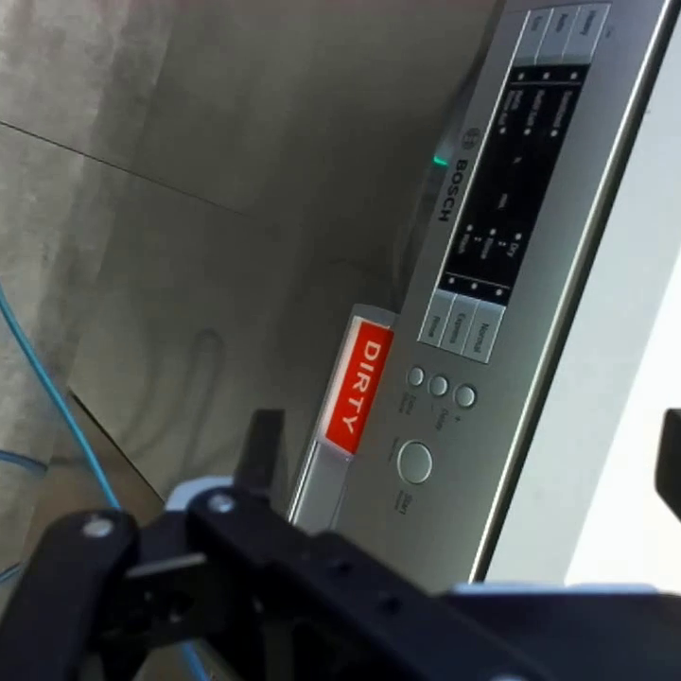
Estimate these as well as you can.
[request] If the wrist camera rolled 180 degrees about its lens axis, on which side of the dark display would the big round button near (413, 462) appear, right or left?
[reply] right
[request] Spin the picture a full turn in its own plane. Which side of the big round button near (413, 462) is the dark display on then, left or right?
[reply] right
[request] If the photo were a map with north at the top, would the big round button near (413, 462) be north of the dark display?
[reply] no
